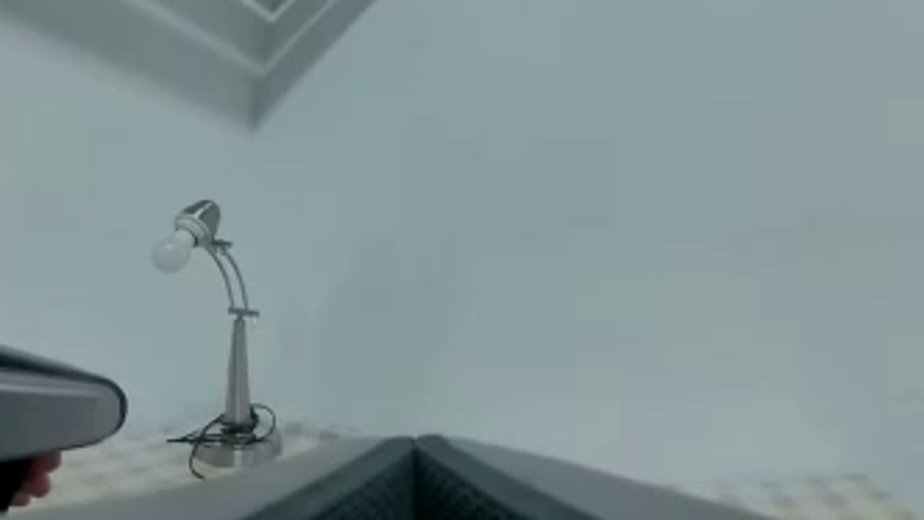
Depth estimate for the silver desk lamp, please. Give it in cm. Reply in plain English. From the viewpoint of this photo, the silver desk lamp is 62.0 cm away.
